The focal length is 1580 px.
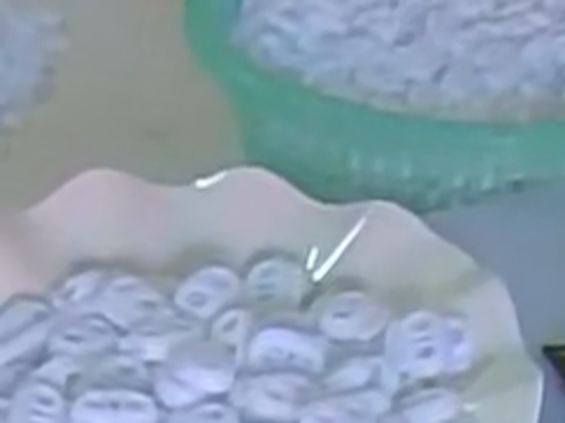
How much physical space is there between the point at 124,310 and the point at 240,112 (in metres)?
0.203

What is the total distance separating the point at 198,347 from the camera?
0.440 meters

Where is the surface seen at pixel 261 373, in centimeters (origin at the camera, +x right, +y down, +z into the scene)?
(-0.6, 4.4, 42.5)

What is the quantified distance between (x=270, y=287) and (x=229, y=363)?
0.165ft

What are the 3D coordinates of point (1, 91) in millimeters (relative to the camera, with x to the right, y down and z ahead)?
(-140, -60, 807)

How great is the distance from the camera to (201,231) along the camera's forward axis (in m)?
0.505

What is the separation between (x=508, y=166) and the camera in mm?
575

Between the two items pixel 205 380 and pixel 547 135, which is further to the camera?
pixel 547 135

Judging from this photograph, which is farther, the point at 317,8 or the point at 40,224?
the point at 317,8

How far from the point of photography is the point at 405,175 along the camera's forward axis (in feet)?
1.940

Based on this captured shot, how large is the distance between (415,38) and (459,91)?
0.161 ft

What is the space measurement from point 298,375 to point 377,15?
0.301 meters

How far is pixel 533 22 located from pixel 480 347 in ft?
0.849

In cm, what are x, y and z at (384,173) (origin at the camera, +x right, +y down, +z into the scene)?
(3.9, -1.4, 59.4)

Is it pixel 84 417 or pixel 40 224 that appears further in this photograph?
pixel 40 224

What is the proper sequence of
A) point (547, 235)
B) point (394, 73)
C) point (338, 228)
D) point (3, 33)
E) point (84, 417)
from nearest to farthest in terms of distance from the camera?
point (84, 417) → point (338, 228) → point (547, 235) → point (394, 73) → point (3, 33)

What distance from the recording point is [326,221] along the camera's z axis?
19.81 inches

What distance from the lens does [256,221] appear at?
1.640 feet

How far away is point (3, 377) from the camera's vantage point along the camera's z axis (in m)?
0.439

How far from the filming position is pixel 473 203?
1.855 feet

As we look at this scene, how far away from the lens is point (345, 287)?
0.477 m

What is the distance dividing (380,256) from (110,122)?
275 mm

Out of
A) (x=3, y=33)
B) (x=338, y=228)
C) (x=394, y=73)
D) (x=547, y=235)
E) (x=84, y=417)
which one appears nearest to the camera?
(x=84, y=417)
